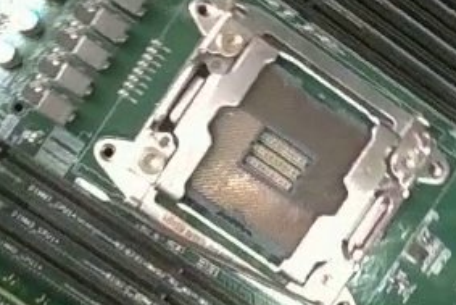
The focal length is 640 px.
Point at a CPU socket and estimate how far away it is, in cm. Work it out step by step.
Position in the image: (276, 162)
Opposite edges: (169, 89), (381, 233)
Apparent size = sqrt((381 - 169)^2 + (233 - 89)^2) = 256 px
Actual size ≈ 8.4 cm
Depth = focal length * actual size / apparent size = 640 * 8.4 / 256 = 21.0 cm
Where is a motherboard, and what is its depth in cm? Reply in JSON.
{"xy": [97, 173], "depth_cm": 20.9}
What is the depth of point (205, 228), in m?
0.210
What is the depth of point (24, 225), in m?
0.209
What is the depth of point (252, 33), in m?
0.204
